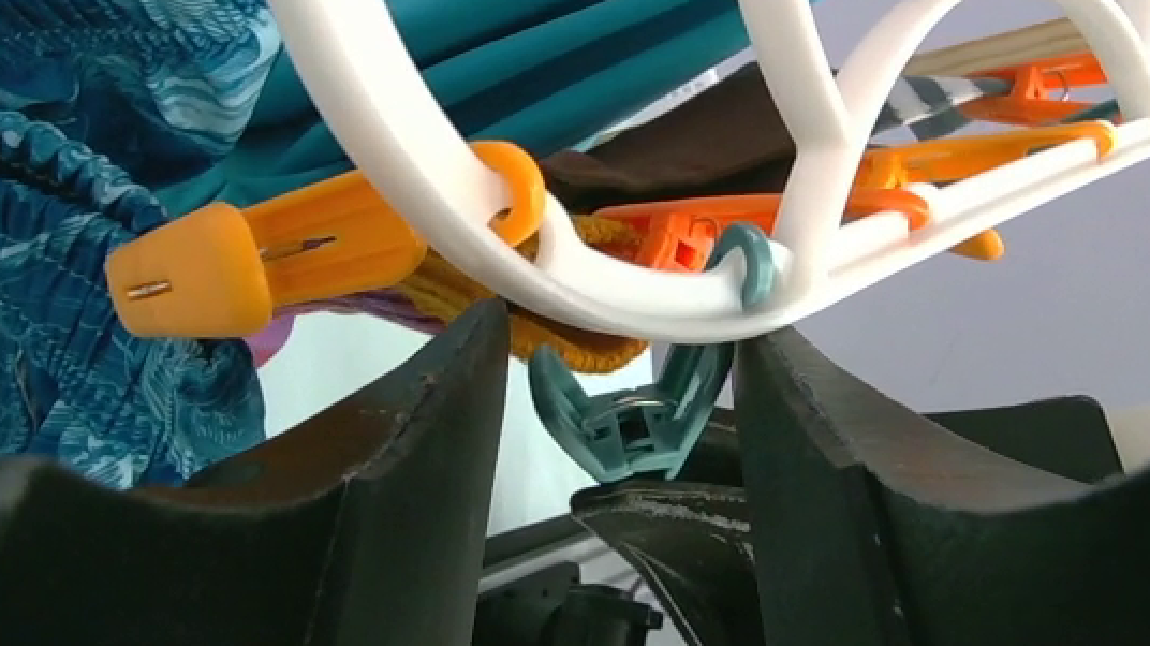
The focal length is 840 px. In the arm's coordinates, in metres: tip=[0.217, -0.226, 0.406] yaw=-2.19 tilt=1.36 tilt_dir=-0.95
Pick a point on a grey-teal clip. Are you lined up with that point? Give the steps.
Grey-teal clip: at (653, 417)
Going straight down, the gripper lands at: (617, 318)
Gap right in the image ≈ -0.006 m (measured parallel to the ground, though from here the point appears right of the landing spot)
Gap up in the image ≈ -0.018 m
Image right, in the arm's axes = (cos(yaw), sin(yaw)) = (cos(-2.19), sin(-2.19)) = (-0.580, -0.814)
Image up, in the arm's axes = (-sin(yaw), cos(yaw)) = (0.814, -0.580)
Move = gap right × image right + gap up × image up = -0.006 × (-0.580, -0.814) + (-0.018) × (0.814, -0.580) = (-0.011, 0.015) m
New position = tip + move = (0.217, -0.226) + (-0.011, 0.015) = (0.206, -0.211) m
Length of the move = √((-0.011)² + 0.015²) = 0.019 m
Lined up (within 0.02 m)? 0.019 < 0.02, so yes
